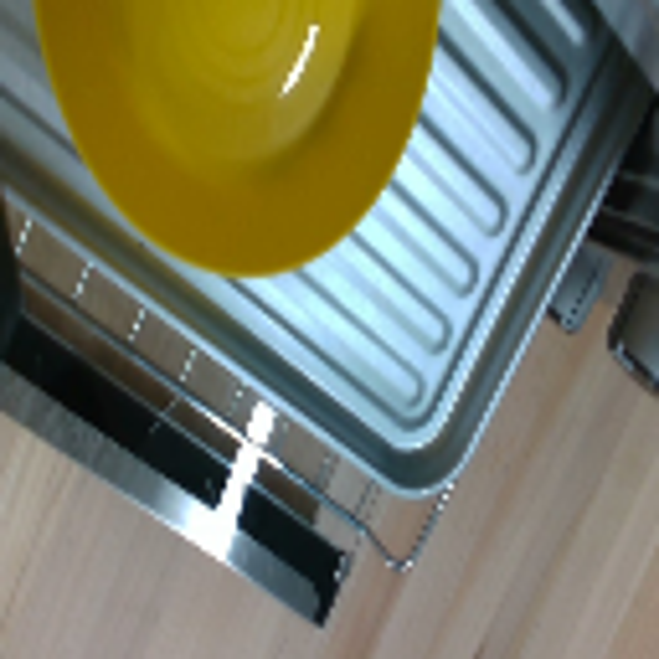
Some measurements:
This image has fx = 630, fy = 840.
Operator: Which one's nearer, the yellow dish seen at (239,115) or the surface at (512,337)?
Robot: The yellow dish seen at (239,115).
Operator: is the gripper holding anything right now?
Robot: no, it doesn't look like the gripper is holding anything.
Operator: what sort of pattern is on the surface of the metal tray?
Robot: raised parallel ridges
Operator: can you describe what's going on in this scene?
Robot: a yellow dish sits on a ridged silver metal tray, which rests on a wire rack. below that there's a dark and silver metal edge, and the surface underneath looks like light wood. some dark parts, probably the gripper's, show at the right edge.
